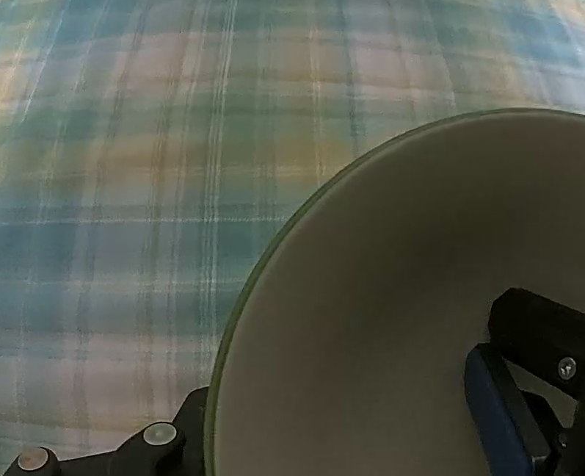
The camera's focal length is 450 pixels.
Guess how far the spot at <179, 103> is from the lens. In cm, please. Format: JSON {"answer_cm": 22}
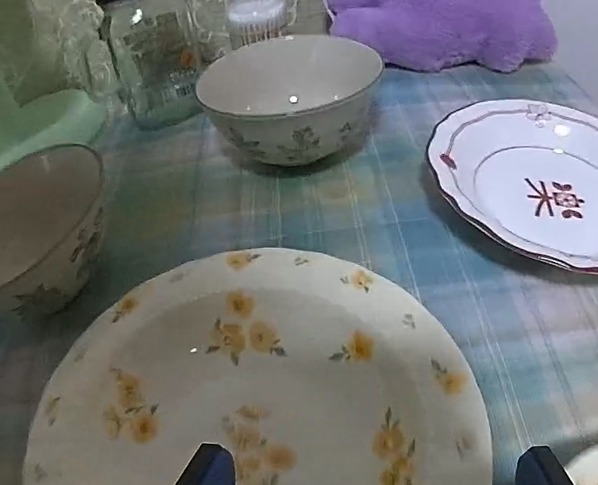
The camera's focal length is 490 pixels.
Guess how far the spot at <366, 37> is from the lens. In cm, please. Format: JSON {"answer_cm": 43}
